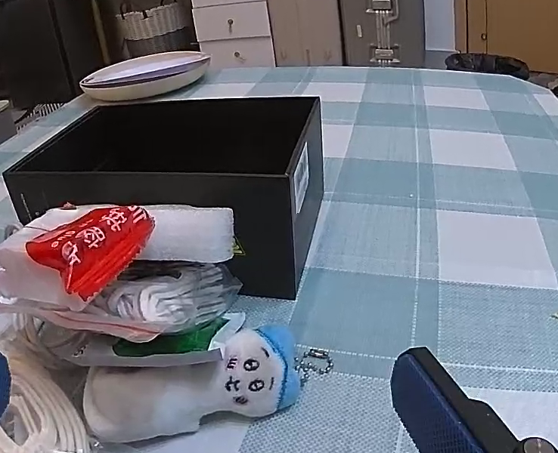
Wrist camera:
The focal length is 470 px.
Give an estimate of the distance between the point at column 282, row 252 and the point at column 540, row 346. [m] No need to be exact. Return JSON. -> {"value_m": 0.14}
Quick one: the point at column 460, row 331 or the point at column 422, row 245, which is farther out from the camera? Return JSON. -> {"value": "point at column 422, row 245"}
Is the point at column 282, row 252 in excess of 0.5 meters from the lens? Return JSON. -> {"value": false}
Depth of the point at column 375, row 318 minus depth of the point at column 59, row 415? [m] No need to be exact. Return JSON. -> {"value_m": 0.07}
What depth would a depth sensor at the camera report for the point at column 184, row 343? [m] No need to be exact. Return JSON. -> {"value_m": 0.17}
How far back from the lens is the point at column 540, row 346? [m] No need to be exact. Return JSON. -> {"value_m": 0.20}
